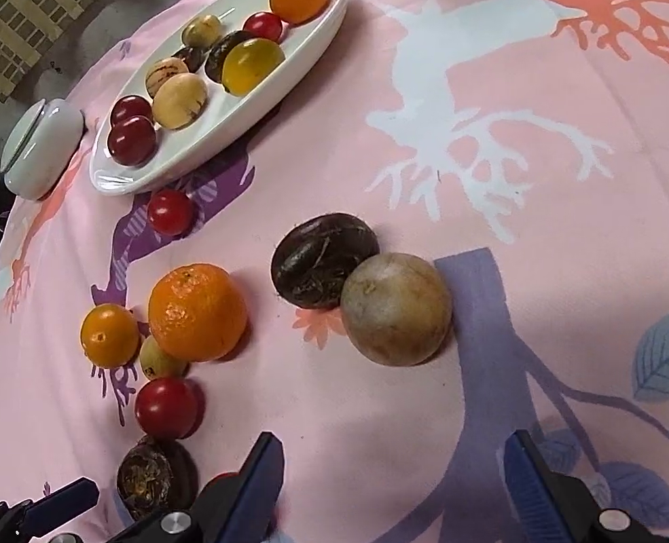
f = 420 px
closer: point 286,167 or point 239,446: point 239,446
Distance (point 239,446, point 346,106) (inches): 7
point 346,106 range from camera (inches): 9
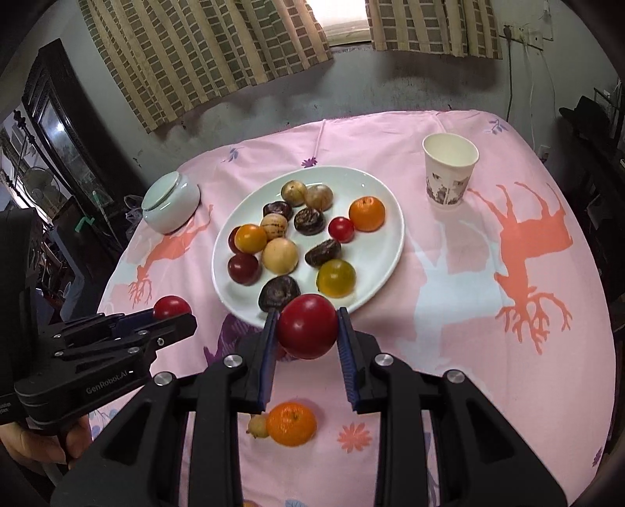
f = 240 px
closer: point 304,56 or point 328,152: point 328,152
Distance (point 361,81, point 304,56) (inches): 10
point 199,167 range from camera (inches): 22
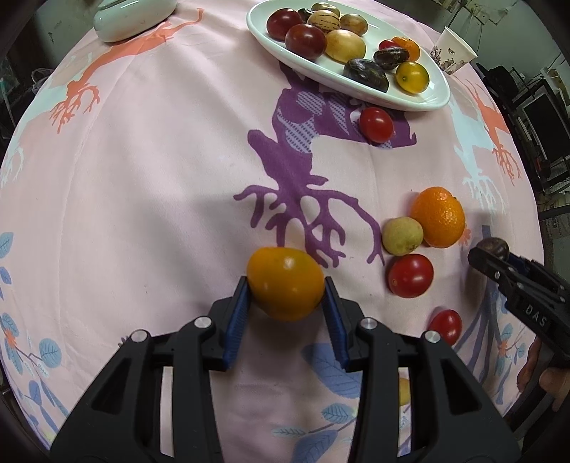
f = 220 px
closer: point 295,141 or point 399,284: point 399,284
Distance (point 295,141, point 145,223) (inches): 5
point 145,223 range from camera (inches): 5
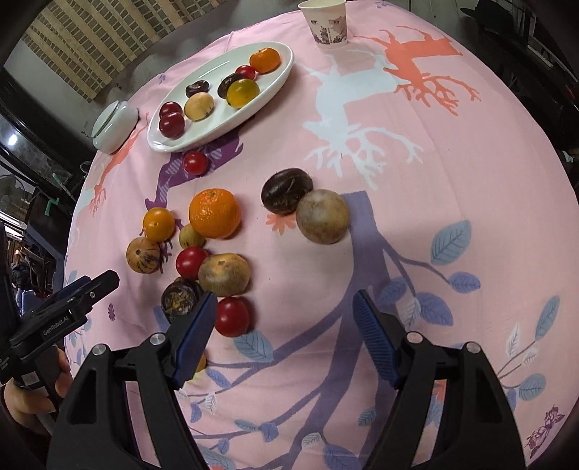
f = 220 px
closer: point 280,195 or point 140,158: point 280,195
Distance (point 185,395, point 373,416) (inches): 7
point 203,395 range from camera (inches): 6
